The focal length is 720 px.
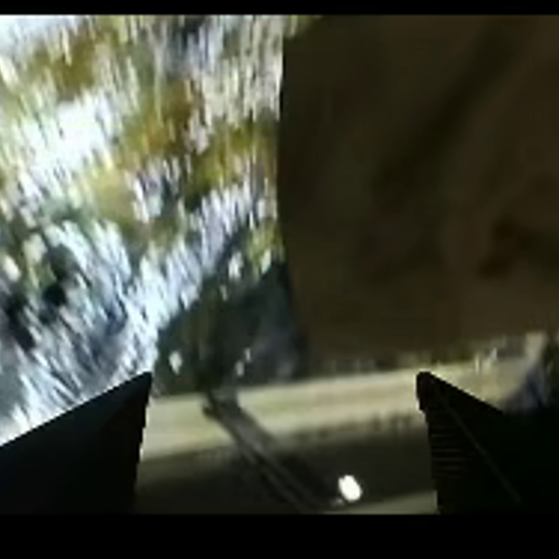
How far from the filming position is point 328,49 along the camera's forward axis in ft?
1.012

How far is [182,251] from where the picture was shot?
0.958 feet

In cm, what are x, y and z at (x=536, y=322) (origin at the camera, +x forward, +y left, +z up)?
(36.6, -13.1, -2.2)

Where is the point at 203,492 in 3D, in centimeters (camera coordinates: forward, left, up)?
(30.6, 3.3, -9.1)

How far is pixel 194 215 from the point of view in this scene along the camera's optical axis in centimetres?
29.2

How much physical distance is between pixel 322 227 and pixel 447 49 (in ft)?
0.340

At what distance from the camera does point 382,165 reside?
32.4 centimetres

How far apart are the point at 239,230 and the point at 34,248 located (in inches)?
3.26

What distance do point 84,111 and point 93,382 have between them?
0.347 ft

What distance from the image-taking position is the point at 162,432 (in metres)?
0.295

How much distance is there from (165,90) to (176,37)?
2.2cm

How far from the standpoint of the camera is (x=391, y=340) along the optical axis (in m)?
0.334

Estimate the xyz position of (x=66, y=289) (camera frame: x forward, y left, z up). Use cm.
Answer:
(27.5, 8.2, -0.4)

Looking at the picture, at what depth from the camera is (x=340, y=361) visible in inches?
12.78

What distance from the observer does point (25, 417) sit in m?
0.274

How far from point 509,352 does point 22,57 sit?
261 mm

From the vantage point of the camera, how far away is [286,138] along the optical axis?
0.305 metres

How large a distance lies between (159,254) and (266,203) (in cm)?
5.1
